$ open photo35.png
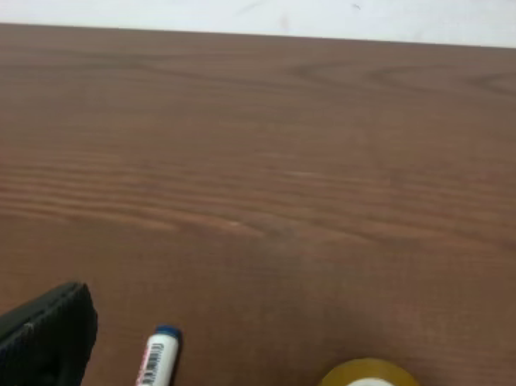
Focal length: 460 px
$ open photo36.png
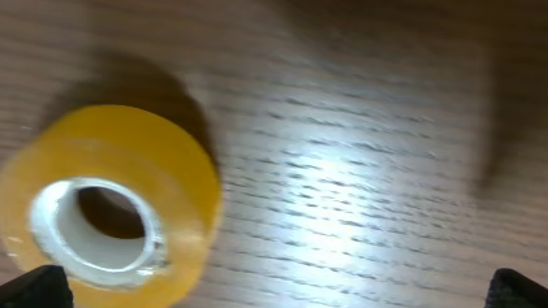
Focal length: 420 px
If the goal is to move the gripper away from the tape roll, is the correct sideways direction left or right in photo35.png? Left.
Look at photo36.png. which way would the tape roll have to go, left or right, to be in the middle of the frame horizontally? Right.
